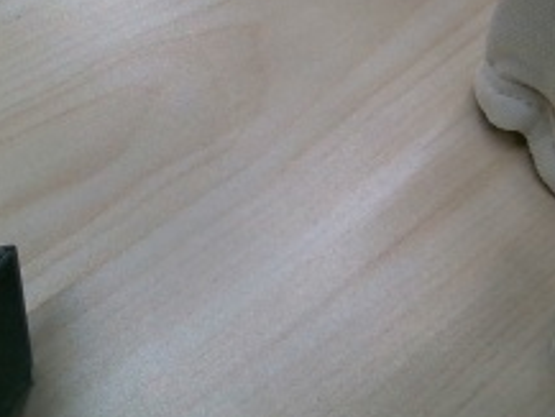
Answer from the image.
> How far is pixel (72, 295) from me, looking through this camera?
102 mm
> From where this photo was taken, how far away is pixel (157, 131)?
122 mm
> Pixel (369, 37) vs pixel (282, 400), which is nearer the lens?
Pixel (282, 400)
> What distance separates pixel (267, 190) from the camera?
116 mm
